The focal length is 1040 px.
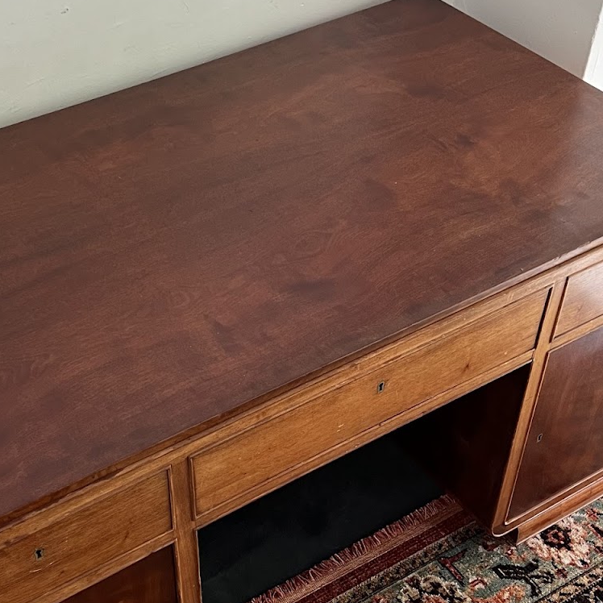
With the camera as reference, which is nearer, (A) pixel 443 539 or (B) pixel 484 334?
(B) pixel 484 334

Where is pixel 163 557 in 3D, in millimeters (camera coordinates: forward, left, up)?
(1183, 160, -297)

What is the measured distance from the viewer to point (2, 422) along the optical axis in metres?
1.06

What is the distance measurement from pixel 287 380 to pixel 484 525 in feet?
2.39

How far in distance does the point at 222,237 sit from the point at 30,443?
1.25ft

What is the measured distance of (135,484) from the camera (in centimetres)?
107

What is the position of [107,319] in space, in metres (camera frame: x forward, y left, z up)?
(1.17, 0.22, -0.02)

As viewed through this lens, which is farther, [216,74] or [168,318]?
[216,74]

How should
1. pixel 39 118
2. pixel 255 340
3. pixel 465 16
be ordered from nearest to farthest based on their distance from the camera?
pixel 255 340, pixel 39 118, pixel 465 16

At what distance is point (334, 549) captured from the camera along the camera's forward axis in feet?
5.69

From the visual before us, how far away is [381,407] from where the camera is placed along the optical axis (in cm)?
126

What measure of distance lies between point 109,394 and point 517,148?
68cm

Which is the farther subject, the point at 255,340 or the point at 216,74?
the point at 216,74

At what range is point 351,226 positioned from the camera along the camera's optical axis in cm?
131

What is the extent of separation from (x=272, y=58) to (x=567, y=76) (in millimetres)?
443

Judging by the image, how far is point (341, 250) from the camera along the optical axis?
1.28 m

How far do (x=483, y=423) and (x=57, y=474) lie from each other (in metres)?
0.78

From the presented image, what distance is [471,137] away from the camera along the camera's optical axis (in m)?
1.46

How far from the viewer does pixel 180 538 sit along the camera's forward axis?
46.1 inches

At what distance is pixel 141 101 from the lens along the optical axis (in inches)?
60.0

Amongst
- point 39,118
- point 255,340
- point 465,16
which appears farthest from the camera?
point 465,16

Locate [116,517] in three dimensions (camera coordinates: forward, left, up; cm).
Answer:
(108, 20, -23)

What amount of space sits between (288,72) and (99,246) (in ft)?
1.59
